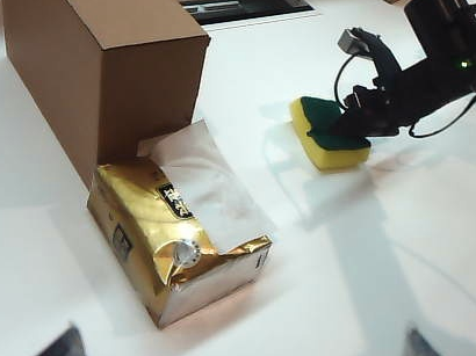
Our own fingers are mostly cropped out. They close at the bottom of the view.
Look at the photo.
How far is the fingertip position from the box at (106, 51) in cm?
~32.8 centimeters
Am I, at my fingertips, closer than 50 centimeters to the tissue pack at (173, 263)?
Yes
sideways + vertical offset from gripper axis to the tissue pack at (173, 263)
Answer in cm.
Left: 8.4 centimeters, then down: 19.9 centimeters
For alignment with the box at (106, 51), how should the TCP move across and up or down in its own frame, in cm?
Left: 12.9 centimeters, then down: 5.1 centimeters
